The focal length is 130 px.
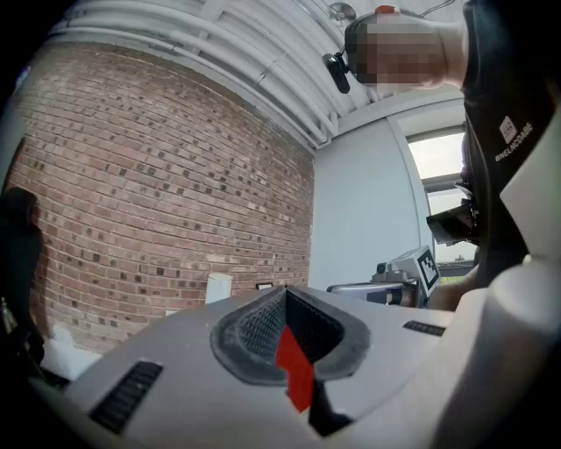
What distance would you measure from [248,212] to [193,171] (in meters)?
0.473

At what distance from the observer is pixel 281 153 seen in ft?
4.232

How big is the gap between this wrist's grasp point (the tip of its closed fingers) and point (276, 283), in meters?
1.096

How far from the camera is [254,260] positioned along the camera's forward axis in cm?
97.0

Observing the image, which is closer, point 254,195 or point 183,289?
point 183,289

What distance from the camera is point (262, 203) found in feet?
3.506

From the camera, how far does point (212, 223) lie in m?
0.783

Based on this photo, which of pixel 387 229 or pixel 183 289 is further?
pixel 387 229

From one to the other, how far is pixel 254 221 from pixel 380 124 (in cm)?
181.5

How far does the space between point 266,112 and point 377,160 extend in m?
1.276

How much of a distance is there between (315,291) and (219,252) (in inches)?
32.84

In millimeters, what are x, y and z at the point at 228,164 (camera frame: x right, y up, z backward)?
(-395, 420, -882)

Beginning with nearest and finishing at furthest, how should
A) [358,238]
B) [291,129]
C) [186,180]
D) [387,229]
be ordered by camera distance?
1. [186,180]
2. [387,229]
3. [358,238]
4. [291,129]

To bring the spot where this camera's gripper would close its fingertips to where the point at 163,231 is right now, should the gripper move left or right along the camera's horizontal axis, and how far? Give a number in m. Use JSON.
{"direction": "left", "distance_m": 0.660}

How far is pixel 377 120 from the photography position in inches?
46.55

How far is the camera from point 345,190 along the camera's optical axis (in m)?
1.329

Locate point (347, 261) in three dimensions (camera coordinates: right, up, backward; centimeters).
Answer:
(60.7, -37.4, -114.2)

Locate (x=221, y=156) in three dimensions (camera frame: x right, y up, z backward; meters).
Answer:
(-0.440, 0.470, -0.846)

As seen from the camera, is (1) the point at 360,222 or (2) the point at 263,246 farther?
(1) the point at 360,222

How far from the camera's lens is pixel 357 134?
135.6cm

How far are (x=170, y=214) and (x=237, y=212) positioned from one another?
1.423 feet

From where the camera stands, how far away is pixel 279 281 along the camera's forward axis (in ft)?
3.656

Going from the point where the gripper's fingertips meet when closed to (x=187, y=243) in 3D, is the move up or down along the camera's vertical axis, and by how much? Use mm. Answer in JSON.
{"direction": "down", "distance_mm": 71}

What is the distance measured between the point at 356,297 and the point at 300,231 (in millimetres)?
1226

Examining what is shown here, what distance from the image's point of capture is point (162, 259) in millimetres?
561

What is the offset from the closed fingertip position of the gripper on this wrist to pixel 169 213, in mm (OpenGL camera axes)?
(-642, 101, -501)

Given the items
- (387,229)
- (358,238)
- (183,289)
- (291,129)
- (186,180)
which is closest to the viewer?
(183,289)
